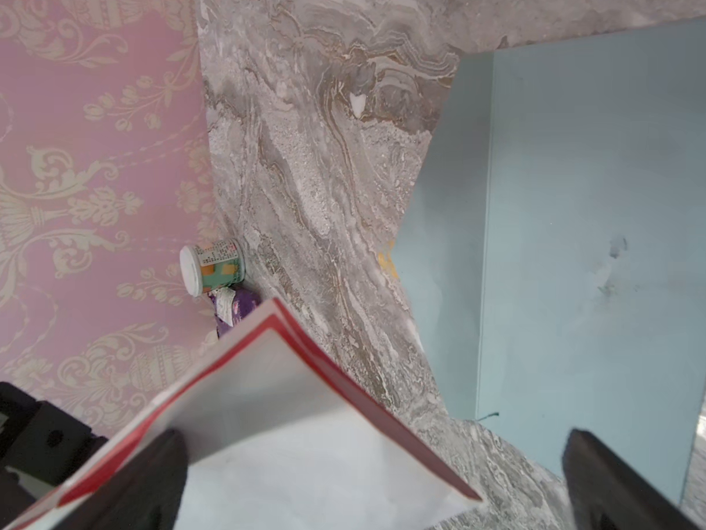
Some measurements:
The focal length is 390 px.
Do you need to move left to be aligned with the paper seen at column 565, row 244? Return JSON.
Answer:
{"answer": false}
